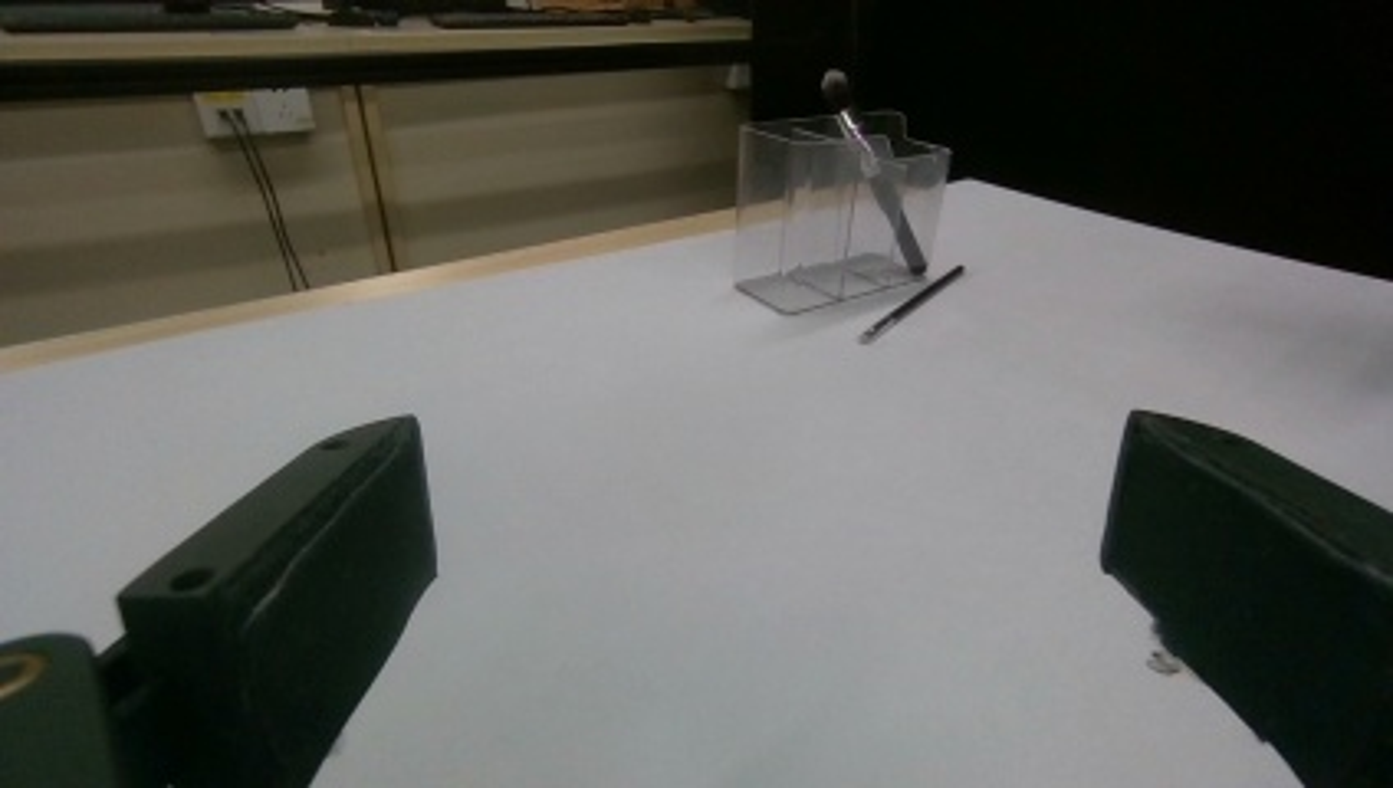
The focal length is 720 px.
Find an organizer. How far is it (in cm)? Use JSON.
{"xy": [839, 205], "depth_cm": 40.6}
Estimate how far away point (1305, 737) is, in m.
0.065
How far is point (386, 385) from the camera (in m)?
0.346
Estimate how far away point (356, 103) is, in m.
1.339
